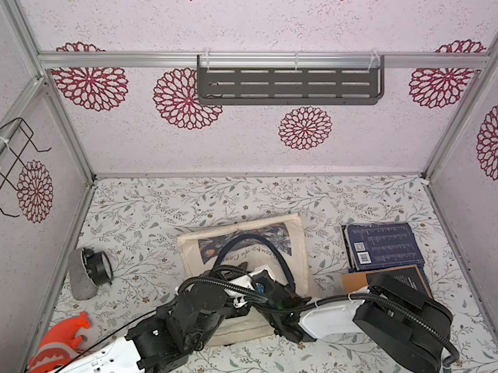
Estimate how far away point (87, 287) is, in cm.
93.6
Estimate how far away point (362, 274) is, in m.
0.940
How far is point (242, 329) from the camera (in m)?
0.889
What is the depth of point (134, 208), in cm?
114.7
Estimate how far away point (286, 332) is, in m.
0.710
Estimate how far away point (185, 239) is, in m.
0.921
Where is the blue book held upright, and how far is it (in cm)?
(366, 244), 99.6 cm
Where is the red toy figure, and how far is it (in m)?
(60, 343), 0.799 m
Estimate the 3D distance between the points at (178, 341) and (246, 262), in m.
0.227
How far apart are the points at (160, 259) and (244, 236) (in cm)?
33.4
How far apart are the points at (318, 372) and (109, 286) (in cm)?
58.0
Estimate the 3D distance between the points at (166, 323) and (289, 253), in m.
0.354
